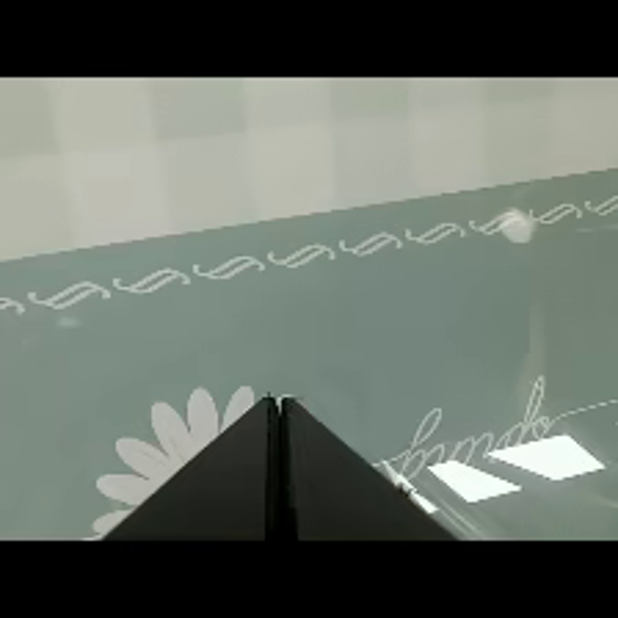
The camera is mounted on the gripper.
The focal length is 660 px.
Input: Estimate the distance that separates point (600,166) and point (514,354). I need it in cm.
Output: 10.8 centimeters
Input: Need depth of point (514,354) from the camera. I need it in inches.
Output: 14.1 inches
